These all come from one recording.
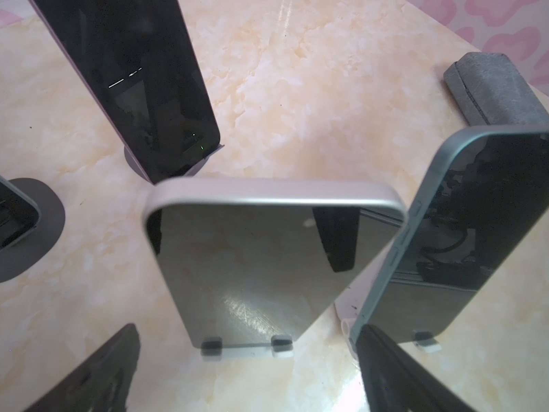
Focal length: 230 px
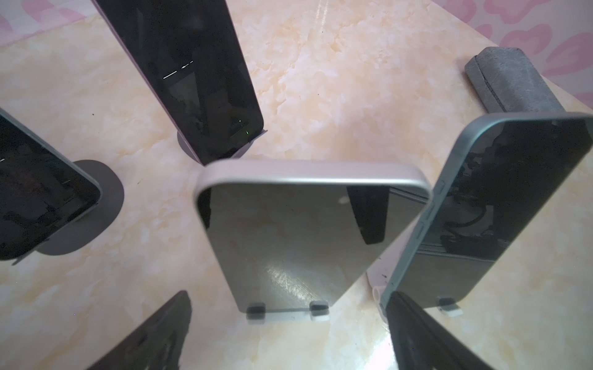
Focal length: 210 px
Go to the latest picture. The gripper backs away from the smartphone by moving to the left.
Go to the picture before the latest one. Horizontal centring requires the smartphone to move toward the left.
